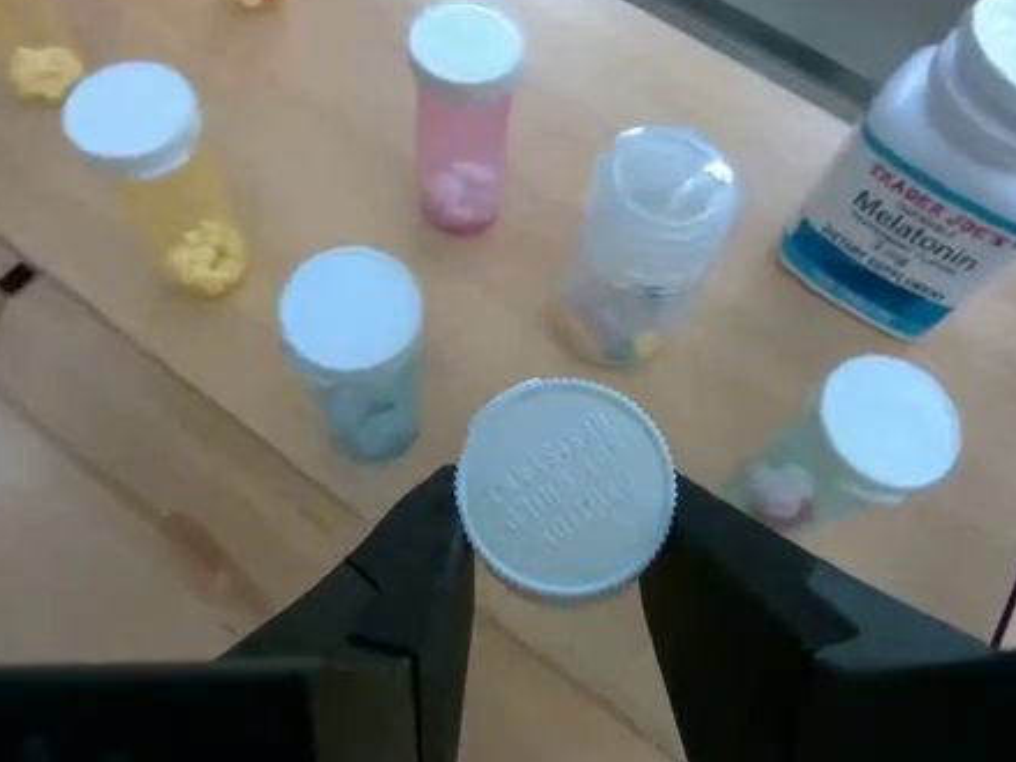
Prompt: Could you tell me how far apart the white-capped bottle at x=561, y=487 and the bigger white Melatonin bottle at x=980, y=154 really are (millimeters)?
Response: Around 132 mm.

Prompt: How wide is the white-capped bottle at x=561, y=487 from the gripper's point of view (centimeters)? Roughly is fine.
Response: roughly 3 cm

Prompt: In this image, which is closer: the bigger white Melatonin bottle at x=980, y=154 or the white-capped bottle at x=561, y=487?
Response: It looks like the white-capped bottle is nearer.

